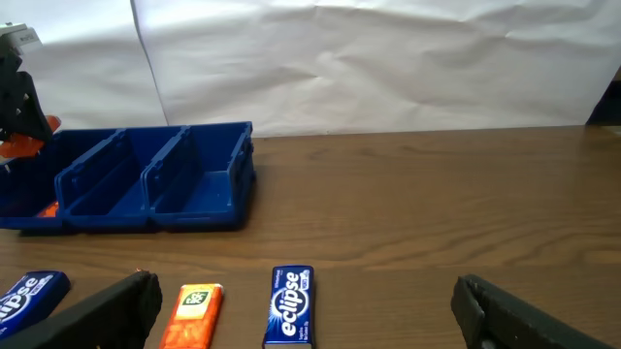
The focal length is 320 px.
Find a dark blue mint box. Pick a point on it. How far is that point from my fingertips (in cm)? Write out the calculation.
Where the fingertips would meet: pixel (309, 275), depth ≈ 9.9 cm
Dark blue mint box: pixel (289, 333), depth ≈ 24.2 cm
Ahead = object depth - fingertip depth = 24.2 - 9.9 = 14.3 cm
Right of the fingertips ≈ -1.5 cm
Down from the fingertips ≈ 8.9 cm
Straight-line distance = √(ahead² + right² + down²) = √(14.3² + (-1.5)² + 8.9²) = 16.9 cm
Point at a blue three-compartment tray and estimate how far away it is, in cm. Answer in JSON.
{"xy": [165, 175], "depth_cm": 38.8}
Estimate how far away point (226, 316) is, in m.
0.283
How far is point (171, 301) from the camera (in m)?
0.095
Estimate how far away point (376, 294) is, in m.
0.295
